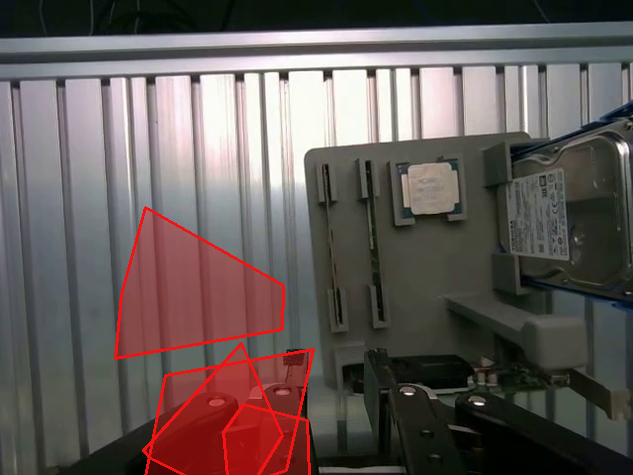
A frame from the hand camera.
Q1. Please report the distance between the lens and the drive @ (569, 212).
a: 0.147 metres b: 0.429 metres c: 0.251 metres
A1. c: 0.251 metres

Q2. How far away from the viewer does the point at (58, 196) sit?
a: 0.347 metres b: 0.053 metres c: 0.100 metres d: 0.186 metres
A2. a: 0.347 metres

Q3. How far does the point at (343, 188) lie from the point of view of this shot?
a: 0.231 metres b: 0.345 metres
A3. b: 0.345 metres

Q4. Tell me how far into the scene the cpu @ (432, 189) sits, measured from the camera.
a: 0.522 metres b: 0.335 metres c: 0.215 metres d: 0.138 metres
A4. b: 0.335 metres

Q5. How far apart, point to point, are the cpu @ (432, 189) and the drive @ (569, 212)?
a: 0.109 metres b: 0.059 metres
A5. a: 0.109 metres

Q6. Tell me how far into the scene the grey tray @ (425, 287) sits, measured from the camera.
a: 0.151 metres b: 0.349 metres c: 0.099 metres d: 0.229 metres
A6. b: 0.349 metres

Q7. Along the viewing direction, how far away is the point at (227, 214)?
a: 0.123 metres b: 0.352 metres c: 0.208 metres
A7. b: 0.352 metres

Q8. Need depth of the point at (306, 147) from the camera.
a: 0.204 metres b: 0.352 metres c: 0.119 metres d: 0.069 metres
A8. b: 0.352 metres

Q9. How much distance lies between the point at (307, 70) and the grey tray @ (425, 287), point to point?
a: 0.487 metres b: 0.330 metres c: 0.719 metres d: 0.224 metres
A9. d: 0.224 metres

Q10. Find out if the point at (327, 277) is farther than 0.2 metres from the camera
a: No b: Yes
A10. b: Yes

